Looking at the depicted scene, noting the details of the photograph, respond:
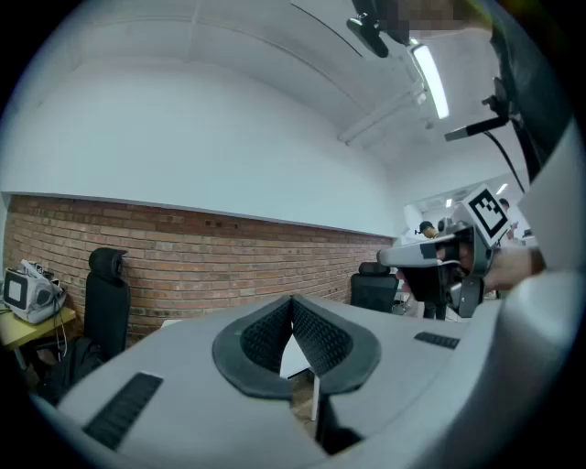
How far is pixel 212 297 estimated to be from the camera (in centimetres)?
73.3

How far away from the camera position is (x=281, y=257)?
105.9cm

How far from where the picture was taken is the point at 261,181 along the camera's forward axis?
2.977 ft

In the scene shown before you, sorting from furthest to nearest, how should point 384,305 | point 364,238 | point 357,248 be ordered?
point 364,238 > point 357,248 > point 384,305

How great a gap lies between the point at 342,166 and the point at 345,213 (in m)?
0.67

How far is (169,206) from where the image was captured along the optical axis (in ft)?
1.95

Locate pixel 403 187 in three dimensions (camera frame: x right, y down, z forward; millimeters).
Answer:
(2534, -1051, 2633)

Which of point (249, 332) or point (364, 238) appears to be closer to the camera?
point (249, 332)

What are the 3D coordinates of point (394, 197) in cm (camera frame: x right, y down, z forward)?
(235.9, -83.0, 279.2)

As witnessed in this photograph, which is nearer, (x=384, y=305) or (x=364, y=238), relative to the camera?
(x=384, y=305)

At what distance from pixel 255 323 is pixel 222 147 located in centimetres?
102.8

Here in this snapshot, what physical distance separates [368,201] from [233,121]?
1.91 metres

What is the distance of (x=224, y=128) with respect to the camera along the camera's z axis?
0.79m

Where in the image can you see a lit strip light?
[431, 78]

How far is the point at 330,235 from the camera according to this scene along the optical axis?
56.35 inches

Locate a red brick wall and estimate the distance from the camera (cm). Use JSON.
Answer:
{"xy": [183, 267], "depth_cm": 67.0}

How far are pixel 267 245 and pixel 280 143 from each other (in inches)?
34.37

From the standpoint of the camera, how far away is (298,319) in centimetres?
9.5

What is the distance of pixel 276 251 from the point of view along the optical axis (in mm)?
1042
